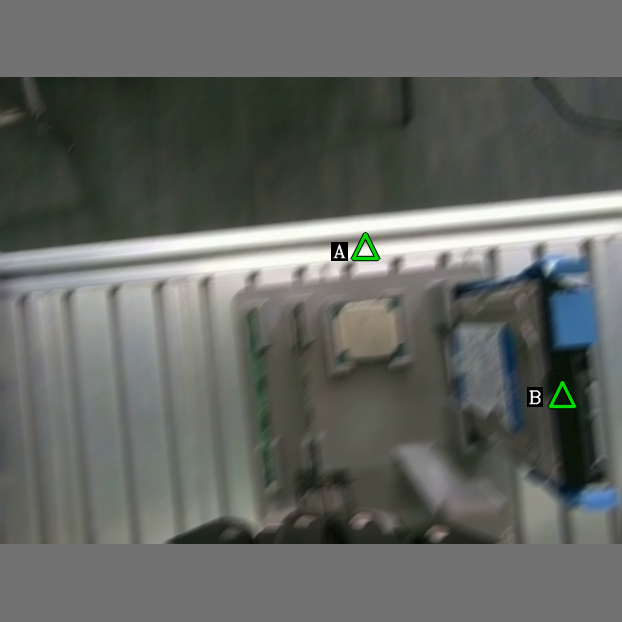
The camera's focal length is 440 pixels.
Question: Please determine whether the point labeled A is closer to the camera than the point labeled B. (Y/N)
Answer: N

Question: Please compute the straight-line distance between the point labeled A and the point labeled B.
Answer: 0.200m

